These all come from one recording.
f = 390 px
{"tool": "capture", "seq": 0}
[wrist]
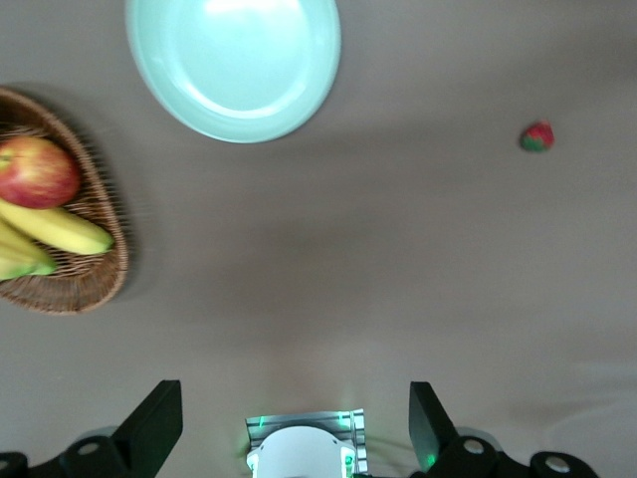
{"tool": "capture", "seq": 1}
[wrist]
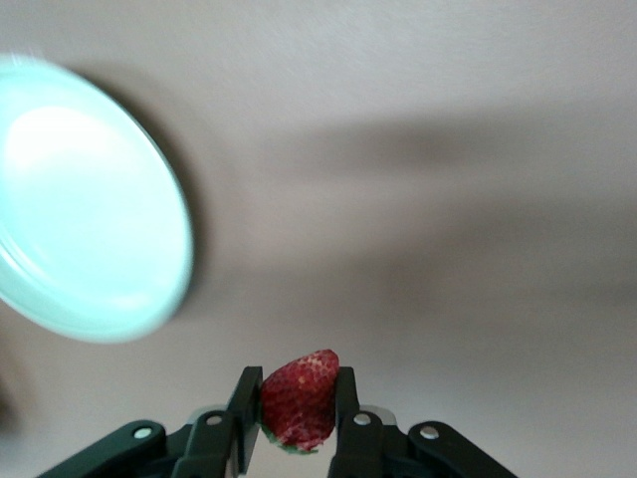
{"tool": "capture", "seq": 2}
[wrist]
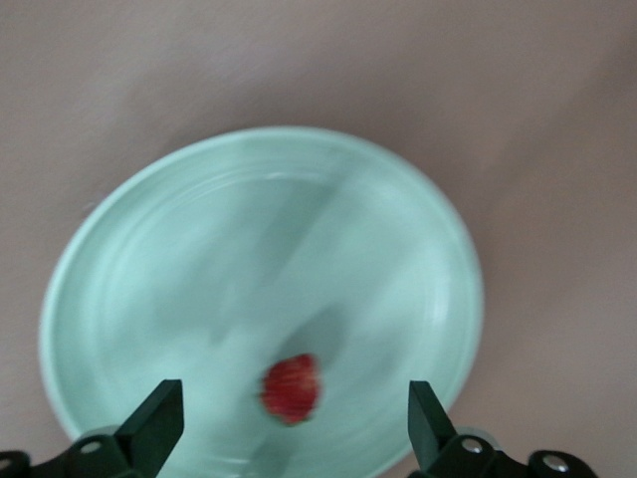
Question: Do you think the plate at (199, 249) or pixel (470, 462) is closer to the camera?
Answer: Pixel (470, 462)

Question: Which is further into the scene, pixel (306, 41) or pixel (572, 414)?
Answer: Pixel (572, 414)

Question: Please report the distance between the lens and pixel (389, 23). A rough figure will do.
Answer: Approximately 17 centimetres

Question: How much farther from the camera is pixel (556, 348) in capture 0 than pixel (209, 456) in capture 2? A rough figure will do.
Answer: 38 centimetres

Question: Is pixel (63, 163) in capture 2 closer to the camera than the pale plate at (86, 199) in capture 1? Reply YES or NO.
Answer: YES

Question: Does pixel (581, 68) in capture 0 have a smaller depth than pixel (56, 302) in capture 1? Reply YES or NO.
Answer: NO

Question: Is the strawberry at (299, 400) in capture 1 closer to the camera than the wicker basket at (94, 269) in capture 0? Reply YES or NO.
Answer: YES

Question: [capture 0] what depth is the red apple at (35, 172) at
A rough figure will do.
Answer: Approximately 38 centimetres

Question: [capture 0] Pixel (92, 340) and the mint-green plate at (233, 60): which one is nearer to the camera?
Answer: The mint-green plate at (233, 60)

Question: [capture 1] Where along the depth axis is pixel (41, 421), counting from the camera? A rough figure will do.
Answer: Approximately 39 centimetres

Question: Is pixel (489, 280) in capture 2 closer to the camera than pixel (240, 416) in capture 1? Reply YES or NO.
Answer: NO

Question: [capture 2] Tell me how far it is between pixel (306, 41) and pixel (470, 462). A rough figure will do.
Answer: Approximately 16 centimetres

